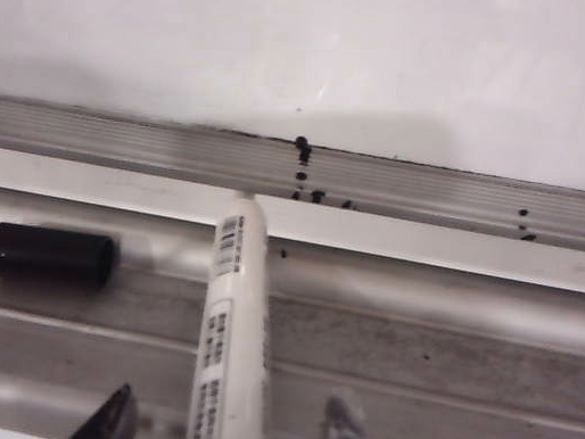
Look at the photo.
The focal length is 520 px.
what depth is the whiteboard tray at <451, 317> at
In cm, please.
Estimated at 15.2 cm.
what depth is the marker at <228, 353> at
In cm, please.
Estimated at 10.4 cm.
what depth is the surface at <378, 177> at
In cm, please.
Estimated at 14.7 cm.
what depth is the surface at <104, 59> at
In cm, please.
Estimated at 14.0 cm.
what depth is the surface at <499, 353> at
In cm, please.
Estimated at 14.5 cm.
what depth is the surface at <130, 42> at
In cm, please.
Estimated at 13.6 cm.
